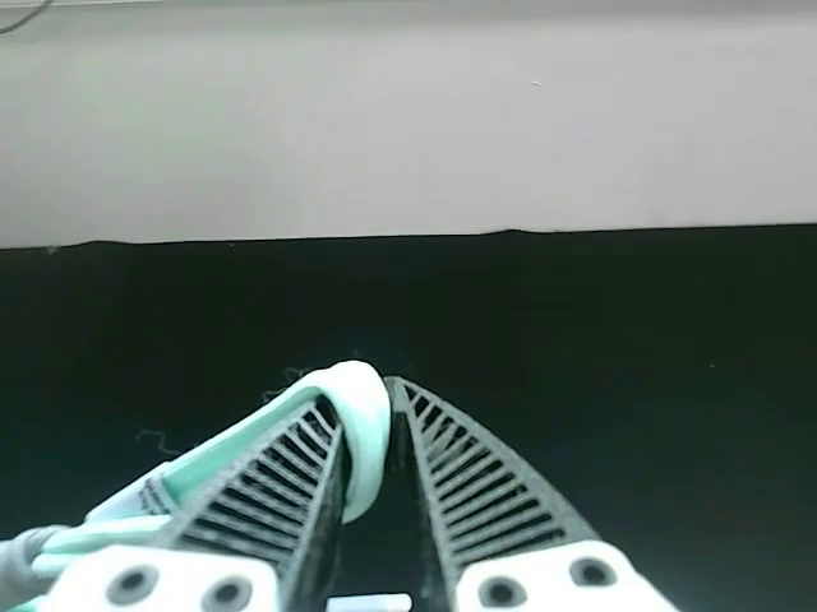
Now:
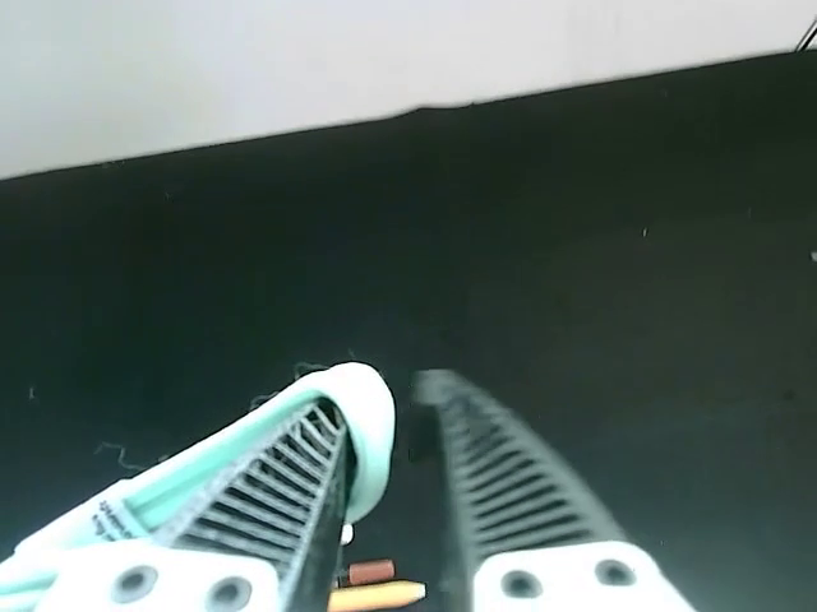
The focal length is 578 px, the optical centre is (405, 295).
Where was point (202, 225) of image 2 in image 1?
[304, 305]
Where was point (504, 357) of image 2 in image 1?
[570, 464]
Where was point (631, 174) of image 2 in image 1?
[704, 311]
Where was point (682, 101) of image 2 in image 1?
[756, 252]
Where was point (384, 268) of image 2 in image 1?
[462, 364]
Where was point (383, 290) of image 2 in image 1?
[459, 383]
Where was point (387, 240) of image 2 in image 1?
[467, 339]
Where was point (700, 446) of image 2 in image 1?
[761, 582]
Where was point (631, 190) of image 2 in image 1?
[703, 326]
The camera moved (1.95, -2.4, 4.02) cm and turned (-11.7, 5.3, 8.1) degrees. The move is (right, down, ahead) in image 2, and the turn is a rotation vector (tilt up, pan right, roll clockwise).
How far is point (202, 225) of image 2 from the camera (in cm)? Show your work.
Match in image 1: (304, 305)
Lens distortion: small
With the camera's turn undone = (304, 305) rotated by (11.7, -5.3, -8.1) degrees = (240, 204)
Parallax in x = 240 − 202 = 38 px
Pixels from centre = 240 − 405 = -165 px
Depth = (focal length × move right − pixels from centre × move ahead) ÷ parallax = (578 × 1.95 − (-165) × 4.02) ÷ 38 = (1127.1 − (-663.3)) ÷ 38 = 1790.4 ÷ 38 = 47.1 cm
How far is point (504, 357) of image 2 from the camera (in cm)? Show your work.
Match in image 1: (570, 464)
Lens distortion: small
With the camera's turn undone = (570, 464) rotated by (11.7, -5.3, -8.1) degrees = (522, 320)
Parallax in y = 320 − 357 = -37 px
Pixels from centre = 320 − 295 = 25 px
Depth = (focal length × move down − pixels from centre × move ahead) ÷ parallax = (578 × (-2.4) − 25 × 4.02) ÷ (-37) = (-1387.2 − 100.5) ÷ (-37) = -1487.7 ÷ (-37) = 40.2 cm
